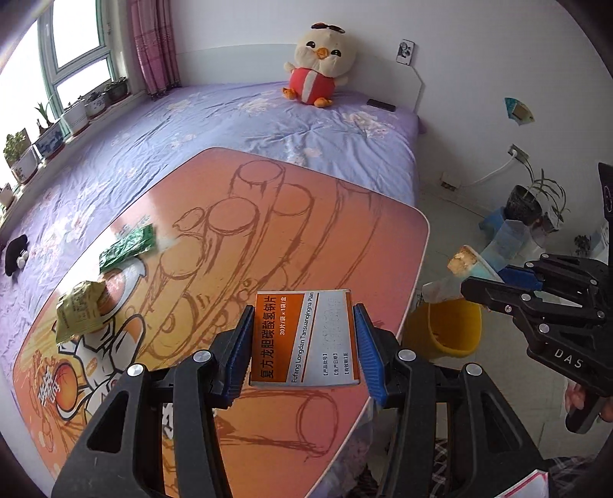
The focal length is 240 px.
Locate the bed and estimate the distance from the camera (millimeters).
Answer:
[268,126], 922 millimeters

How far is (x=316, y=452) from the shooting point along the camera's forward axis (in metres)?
0.12

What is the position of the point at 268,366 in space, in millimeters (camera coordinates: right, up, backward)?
(-16, -51, -94)

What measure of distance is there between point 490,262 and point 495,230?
1.49m

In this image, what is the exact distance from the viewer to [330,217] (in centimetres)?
25.8

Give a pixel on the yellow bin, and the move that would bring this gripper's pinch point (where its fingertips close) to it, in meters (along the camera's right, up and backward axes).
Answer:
[446, 326], offset (0.516, -0.236, -0.586)

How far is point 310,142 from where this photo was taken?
845mm

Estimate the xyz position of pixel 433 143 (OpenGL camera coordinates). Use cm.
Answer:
(79.0, 66.9, -119.2)

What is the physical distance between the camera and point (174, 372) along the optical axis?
0.07m

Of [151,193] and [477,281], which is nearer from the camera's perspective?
[477,281]

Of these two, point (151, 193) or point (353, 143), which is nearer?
point (151, 193)

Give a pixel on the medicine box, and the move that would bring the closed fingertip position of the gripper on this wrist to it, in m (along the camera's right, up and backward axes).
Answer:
(305, 337), offset (0.000, -0.004, 0.028)

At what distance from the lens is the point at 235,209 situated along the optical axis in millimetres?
265

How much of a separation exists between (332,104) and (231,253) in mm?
1169

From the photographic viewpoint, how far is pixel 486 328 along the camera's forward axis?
0.91m

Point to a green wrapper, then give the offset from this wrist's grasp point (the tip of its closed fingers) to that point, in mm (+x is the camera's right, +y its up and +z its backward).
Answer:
[128, 249], offset (-206, 37, -88)

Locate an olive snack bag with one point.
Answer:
(82, 308)

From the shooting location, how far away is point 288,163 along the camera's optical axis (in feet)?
1.07

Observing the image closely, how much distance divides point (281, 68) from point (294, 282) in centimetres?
152.3

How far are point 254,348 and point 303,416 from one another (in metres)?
0.09

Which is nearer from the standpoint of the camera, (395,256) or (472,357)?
(395,256)

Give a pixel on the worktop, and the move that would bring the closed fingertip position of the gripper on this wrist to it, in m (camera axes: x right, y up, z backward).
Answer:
(307, 215), offset (0.002, 0.075, -0.128)

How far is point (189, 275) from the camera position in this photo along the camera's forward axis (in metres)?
0.21
